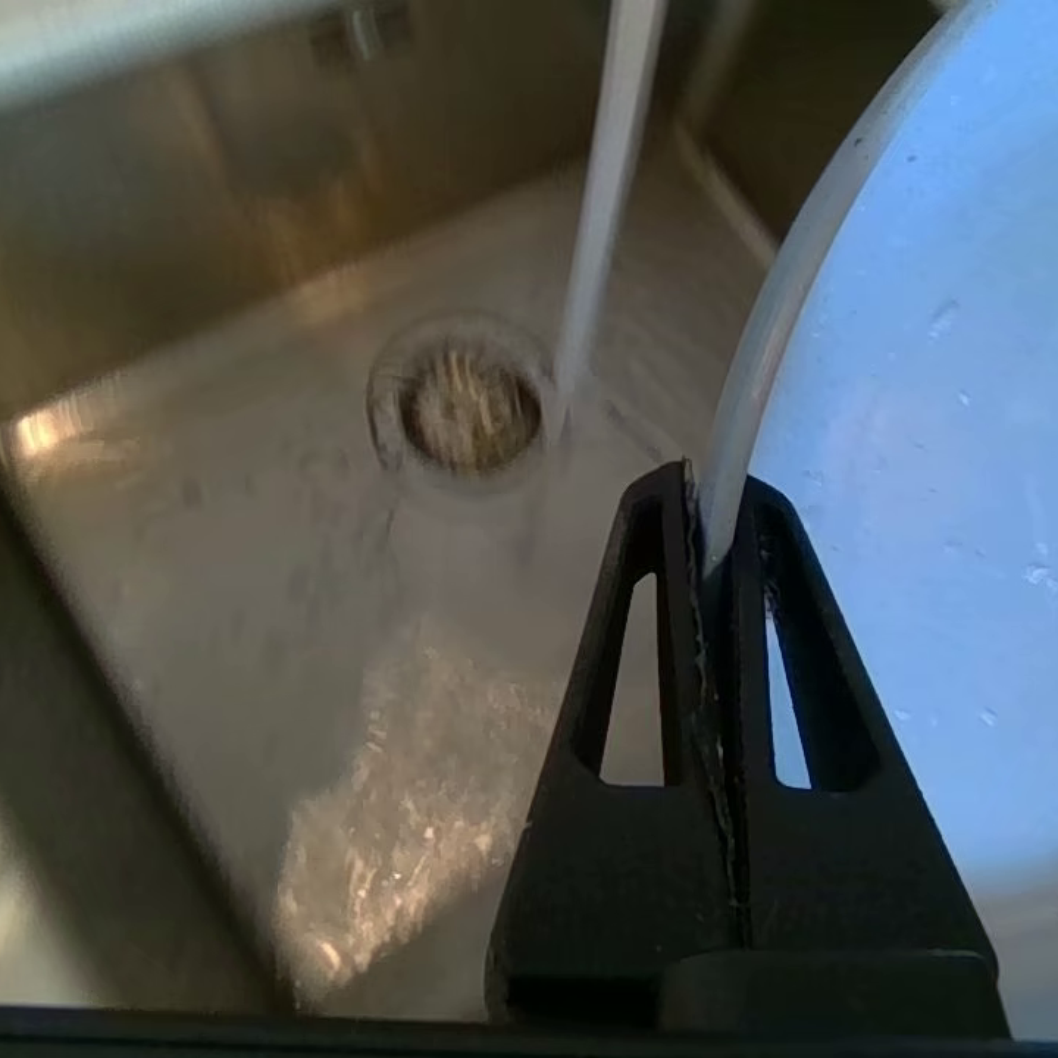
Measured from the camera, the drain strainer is five hundred sixty-eight millimetres away.
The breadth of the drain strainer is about one hundred five millimetres.
